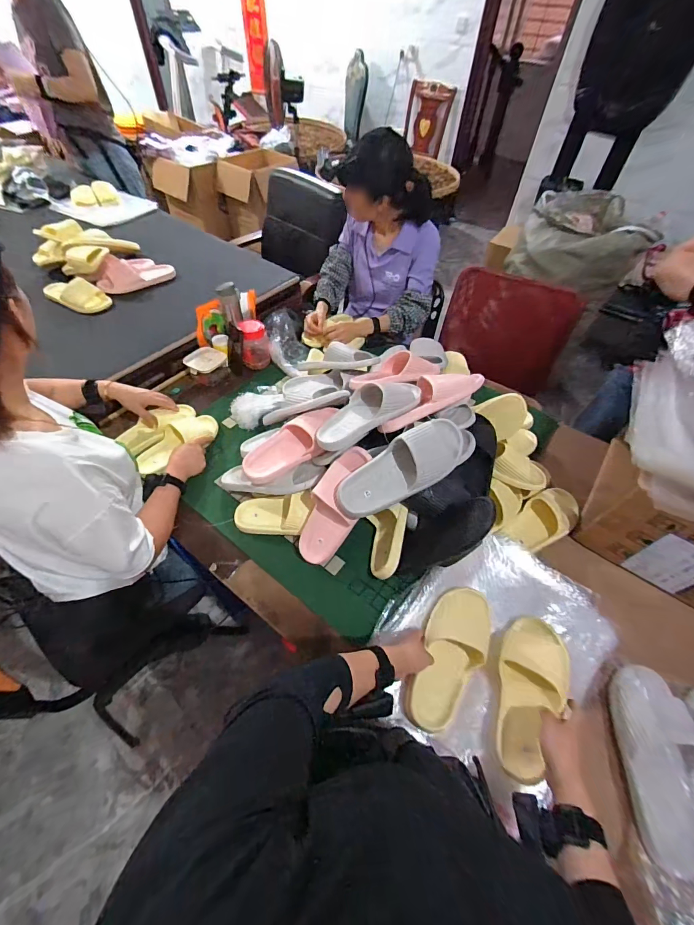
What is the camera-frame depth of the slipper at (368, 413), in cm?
78.6
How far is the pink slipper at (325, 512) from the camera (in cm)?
76.3
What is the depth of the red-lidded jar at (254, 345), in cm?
119.5
